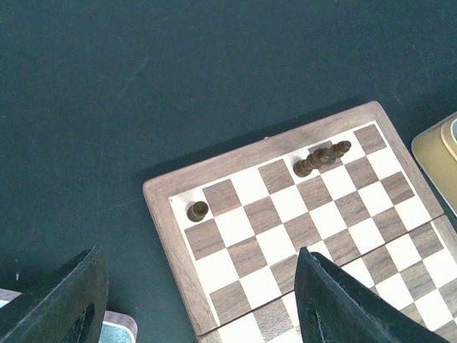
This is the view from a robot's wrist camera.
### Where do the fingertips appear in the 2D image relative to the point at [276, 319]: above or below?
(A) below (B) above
B

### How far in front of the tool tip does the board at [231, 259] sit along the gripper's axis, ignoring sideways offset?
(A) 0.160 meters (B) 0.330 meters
A

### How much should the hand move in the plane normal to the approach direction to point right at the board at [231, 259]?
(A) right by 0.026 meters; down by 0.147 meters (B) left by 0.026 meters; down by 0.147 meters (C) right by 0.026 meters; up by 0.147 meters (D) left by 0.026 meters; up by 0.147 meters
A

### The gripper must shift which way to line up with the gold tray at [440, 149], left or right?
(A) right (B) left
A

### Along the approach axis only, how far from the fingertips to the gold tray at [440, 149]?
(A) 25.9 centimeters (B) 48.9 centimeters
A

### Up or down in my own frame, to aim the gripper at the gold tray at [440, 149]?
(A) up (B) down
B

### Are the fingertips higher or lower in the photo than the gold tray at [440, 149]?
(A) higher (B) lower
B

